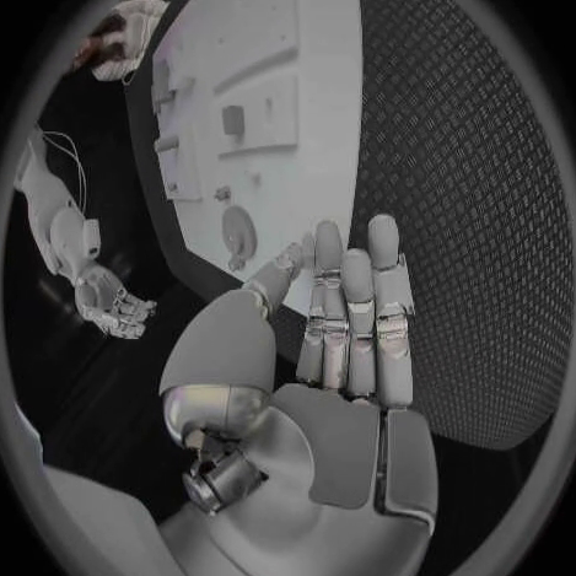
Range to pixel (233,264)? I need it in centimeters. About 25.1 centimeters.
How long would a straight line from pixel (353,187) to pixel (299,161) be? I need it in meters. About 0.054 meters.
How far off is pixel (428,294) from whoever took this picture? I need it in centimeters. About 12.0 centimeters.
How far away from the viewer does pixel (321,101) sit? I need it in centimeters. About 10.3 centimeters.
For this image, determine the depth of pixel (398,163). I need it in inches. About 3.7 inches.
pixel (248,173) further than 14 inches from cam No.
